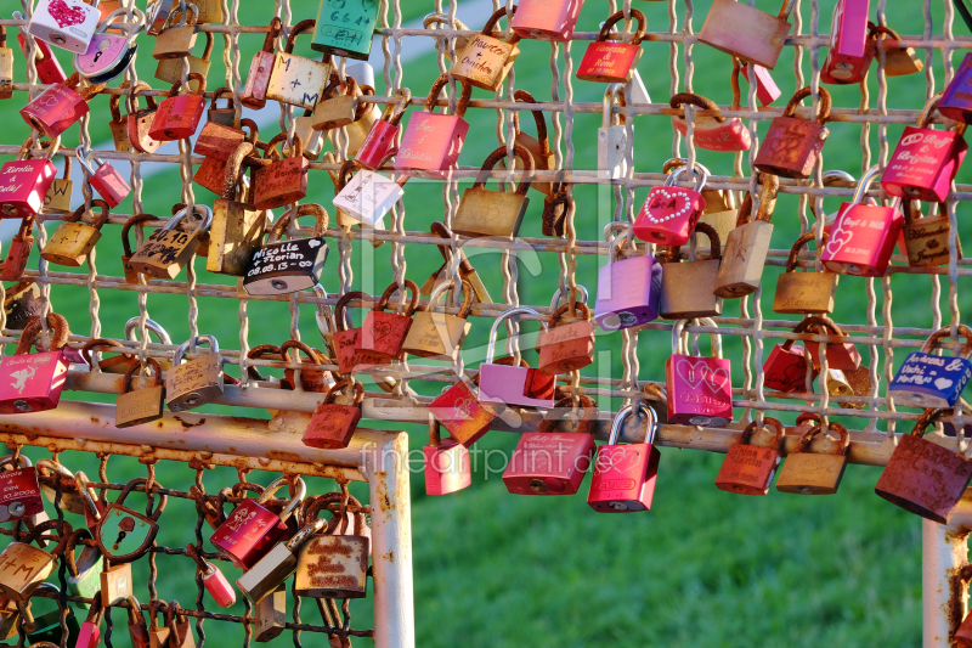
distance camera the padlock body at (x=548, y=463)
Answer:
Looks like 86.8 cm.
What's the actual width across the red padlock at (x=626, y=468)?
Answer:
Something like 3.7 cm.
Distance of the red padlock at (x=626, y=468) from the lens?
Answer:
Close to 85.4 cm.
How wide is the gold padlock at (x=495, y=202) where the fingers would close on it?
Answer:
About 3.7 cm, judging by the image.
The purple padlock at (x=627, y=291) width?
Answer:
I'd say 3.6 cm.
